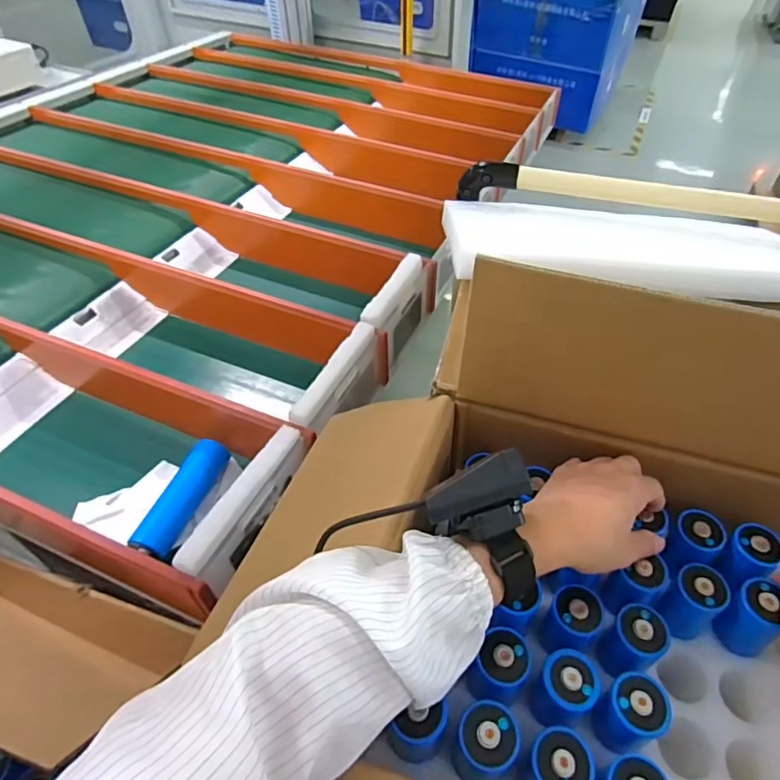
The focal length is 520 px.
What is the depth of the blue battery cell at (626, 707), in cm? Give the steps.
Opposite edges: (591, 713), (672, 712)
True size: about 5.9 cm
Size in pixels = sqrt((672 - 591)^2 + (713 - 712)^2) = 81 px
Depth = focal length * true size / size in pixels = 520 * 5.9 / 81 = 37.9 cm
